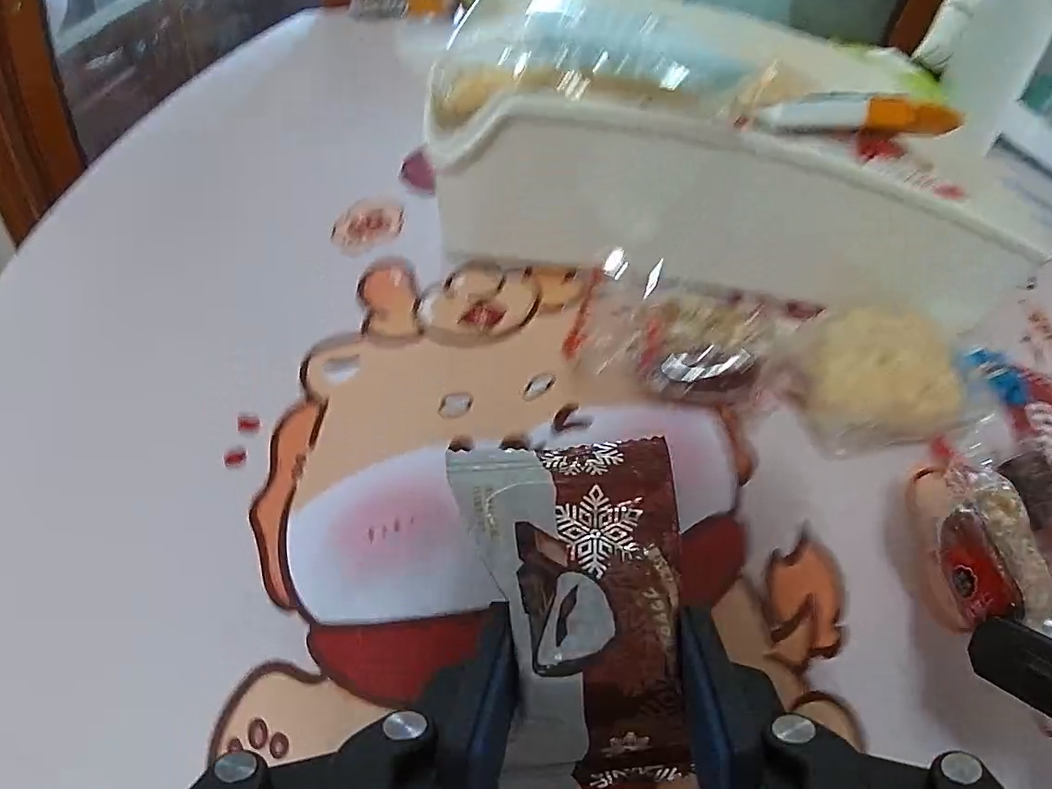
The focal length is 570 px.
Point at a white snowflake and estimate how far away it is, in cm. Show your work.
Pixel: (600, 524)
Edge pixels: (570, 546), (641, 497)
Span in pixels = sqrt((641 - 570)**2 + (546 - 497)**2) = 86 px
Actual span ~ 2.0 cm
Distance from the camera = focal length * actual span / span in pixels = 570 * 2.0 / 86 = 13.3 cm
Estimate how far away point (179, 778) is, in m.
0.12
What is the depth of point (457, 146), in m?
0.18
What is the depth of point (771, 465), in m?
0.21
